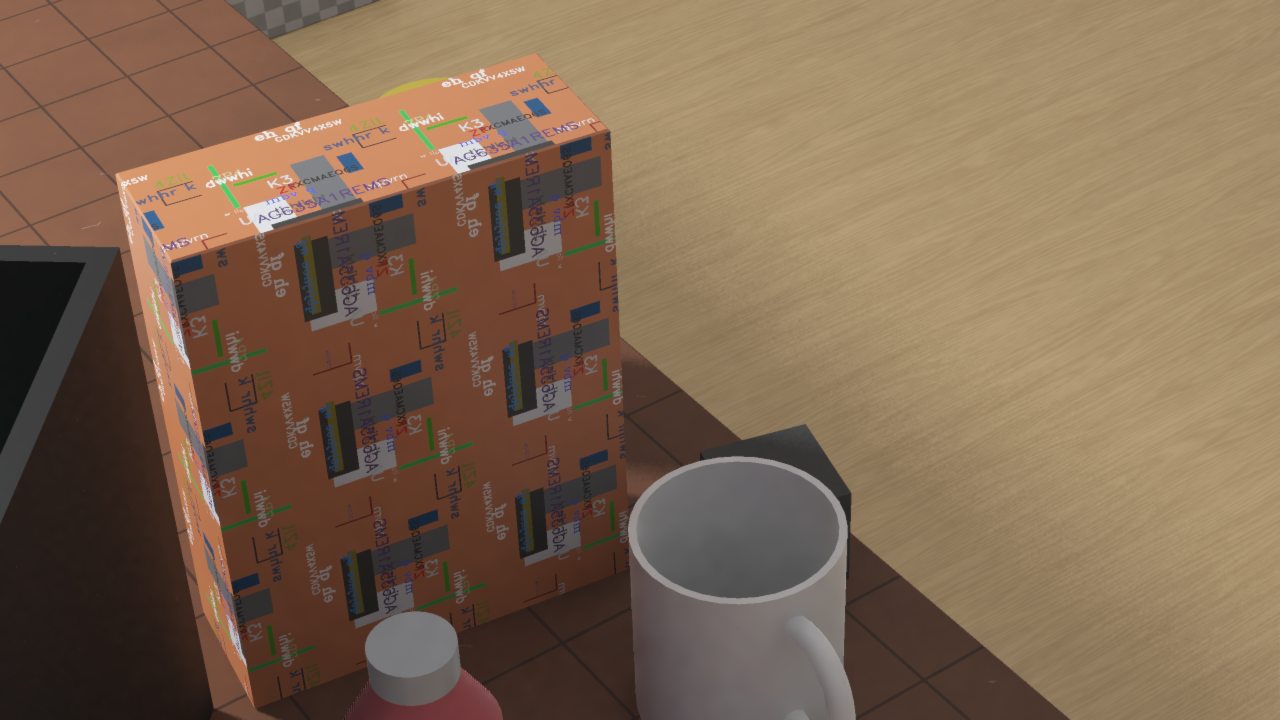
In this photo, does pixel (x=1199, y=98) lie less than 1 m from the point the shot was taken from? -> no
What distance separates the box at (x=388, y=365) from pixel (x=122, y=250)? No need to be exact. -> 0.4 m
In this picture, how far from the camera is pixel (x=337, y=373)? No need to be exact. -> 0.9 m
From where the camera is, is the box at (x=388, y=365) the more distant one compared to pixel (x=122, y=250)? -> no
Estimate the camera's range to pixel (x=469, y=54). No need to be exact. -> 2.8 m
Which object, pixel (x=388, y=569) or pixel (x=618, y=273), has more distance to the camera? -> pixel (x=618, y=273)
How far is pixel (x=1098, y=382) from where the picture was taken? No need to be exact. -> 2.3 m
